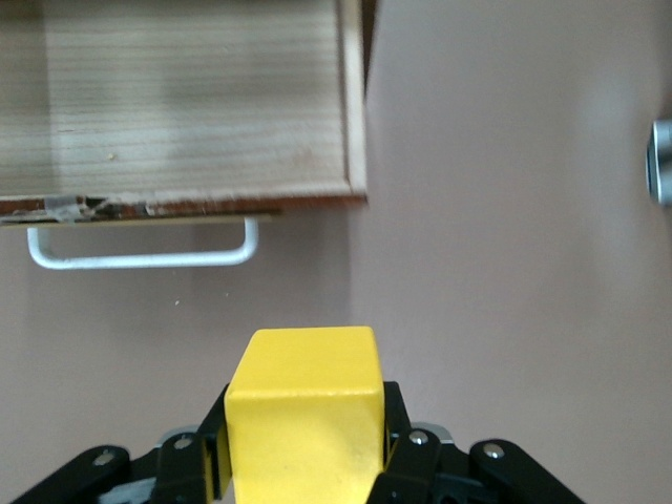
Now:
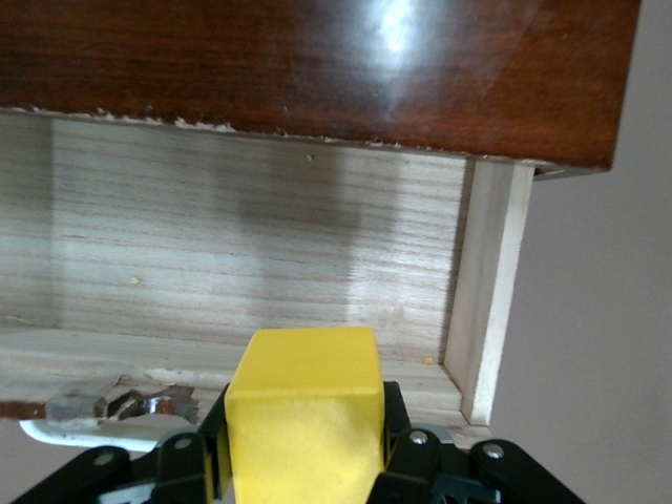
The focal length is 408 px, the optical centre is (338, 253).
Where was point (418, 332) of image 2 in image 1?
[324, 164]
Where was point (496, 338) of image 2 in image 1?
[356, 121]
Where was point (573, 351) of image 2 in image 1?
[497, 219]
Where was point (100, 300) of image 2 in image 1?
[87, 175]
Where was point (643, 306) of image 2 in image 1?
[548, 172]
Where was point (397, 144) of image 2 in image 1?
out of view
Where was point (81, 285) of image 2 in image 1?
[73, 165]
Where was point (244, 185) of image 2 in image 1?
[182, 76]
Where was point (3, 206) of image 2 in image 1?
[15, 116]
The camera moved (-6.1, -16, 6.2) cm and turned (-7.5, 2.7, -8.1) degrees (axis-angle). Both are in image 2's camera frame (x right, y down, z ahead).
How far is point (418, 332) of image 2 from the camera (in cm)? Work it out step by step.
Match in image 1: (324, 164)
Lens distortion: small
Without the rotation = (324, 164) rotated by (7.5, -2.7, 8.1) degrees = (321, 103)
Shift in y = 103 - 332 = -229 px
Pixels from centre = 103 - 253 = -150 px
Depth = (focal length · move down - pixels from centre · move ahead) / shift = (408 · (-16) - (-150) · 6.2) / (-229) = (-6528 - (-930)) / (-229) = -5598 / (-229) = 24.4 cm
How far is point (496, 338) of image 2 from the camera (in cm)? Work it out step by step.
Match in image 1: (356, 121)
Lens distortion: small
Without the rotation = (356, 121) rotated by (7.5, -2.7, 8.1) degrees = (360, 62)
Shift in y = 62 - 338 = -276 px
Pixels from centre = 62 - 253 = -191 px
Depth = (focal length · move down - pixels from centre · move ahead) / shift = (408 · (-16) - (-191) · 6.2) / (-276) = (-6528 - (-1184.2)) / (-276) = -5343.8 / (-276) = 19.4 cm
